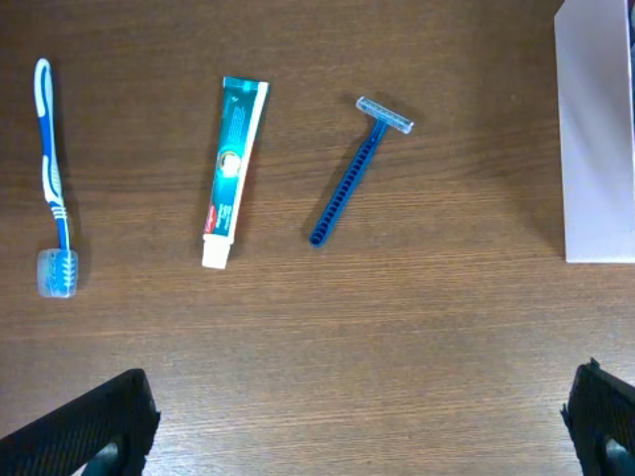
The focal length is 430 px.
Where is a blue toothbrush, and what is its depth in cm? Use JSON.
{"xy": [56, 259], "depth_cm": 31.6}
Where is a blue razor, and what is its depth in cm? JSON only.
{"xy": [368, 106], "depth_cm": 31.6}
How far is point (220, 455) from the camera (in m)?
0.311
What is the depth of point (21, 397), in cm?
32.2
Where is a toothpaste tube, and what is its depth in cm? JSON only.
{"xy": [245, 93], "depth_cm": 32.6}
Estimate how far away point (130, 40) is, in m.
0.343
